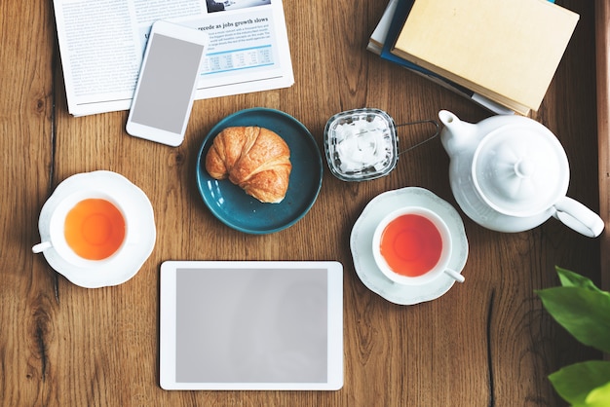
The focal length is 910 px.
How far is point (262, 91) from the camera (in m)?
1.19
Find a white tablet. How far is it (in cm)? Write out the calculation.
Position in the image: (251, 325)
Edges: (162, 325), (341, 325)
Apparent span = 341 - 162 = 179 px
Actual span ≈ 23.3 cm
Distance = focal length × actual span / apparent span = 910 × 23.3 / 179 = 118.5 cm
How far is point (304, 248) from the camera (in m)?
1.19
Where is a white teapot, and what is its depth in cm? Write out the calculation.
Position in the image: (511, 174)
Edges: (438, 116), (600, 233)
Apparent span = √((600 - 438)² + (233 - 116)²) = 200 px
Actual span ≈ 23.9 cm
Distance = focal length × actual span / apparent span = 910 × 23.9 / 200 = 108.7 cm
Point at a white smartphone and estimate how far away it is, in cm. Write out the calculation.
Position in the image: (167, 83)
Edges: (152, 140), (181, 25)
Apparent span = √((181 - 152)² + (140 - 25)²) = 119 px
Actual span ≈ 15.4 cm
Distance = focal length × actual span / apparent span = 910 × 15.4 / 119 = 117.8 cm
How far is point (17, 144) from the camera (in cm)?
119.7
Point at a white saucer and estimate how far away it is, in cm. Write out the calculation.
Position in the image: (136, 219)
Edges: (102, 286), (104, 171)
Apparent span = √((104 - 102)² + (286 - 171)²) = 115 px
Actual span ≈ 14.8 cm
Distance = focal length × actual span / apparent span = 910 × 14.8 / 115 = 117.1 cm
